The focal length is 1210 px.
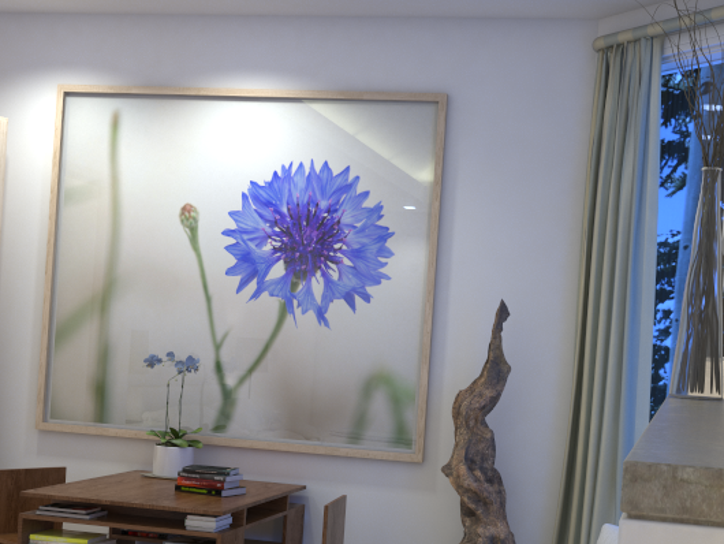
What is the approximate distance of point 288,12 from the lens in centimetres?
501

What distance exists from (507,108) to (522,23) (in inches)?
13.2

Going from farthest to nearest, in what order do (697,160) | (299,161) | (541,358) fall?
(299,161)
(541,358)
(697,160)

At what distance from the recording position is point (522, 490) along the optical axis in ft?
15.3

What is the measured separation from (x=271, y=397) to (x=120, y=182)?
1.11 m

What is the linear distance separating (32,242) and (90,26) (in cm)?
95

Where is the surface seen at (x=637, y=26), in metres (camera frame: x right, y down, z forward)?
(1.03, -0.91, 4.53)

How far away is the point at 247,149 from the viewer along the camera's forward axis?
5048mm

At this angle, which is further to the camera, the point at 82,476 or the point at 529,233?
the point at 82,476

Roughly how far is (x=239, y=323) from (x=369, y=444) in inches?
29.0

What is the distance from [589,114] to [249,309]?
61.9 inches

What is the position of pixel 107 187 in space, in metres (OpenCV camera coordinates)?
(-1.07, -0.35, 5.20)

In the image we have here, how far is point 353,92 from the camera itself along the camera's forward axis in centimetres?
493

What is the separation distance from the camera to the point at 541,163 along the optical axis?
4734 mm

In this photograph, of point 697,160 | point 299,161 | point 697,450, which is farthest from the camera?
point 299,161

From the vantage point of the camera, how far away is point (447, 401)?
476cm

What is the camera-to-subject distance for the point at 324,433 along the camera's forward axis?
4872 millimetres

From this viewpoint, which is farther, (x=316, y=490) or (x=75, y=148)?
(x=75, y=148)

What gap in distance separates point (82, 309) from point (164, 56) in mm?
1112

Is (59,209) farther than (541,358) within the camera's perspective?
Yes

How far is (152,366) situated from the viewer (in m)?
4.96

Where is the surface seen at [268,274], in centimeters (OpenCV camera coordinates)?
(-38, 1, 499)

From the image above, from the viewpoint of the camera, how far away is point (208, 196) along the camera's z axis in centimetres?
508
